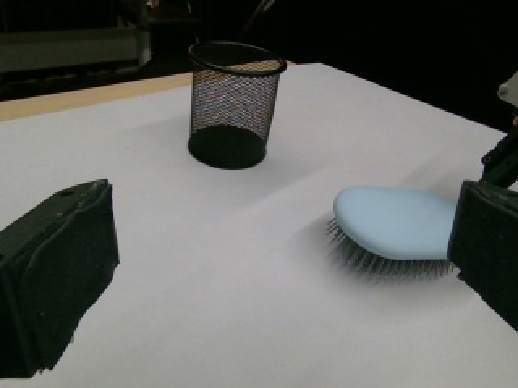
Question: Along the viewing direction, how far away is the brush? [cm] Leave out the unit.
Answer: 24.9

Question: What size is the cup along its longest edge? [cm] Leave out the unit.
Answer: 12.9

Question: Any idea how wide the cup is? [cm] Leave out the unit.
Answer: 7.6

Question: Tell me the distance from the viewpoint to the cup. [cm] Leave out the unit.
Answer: 32.2

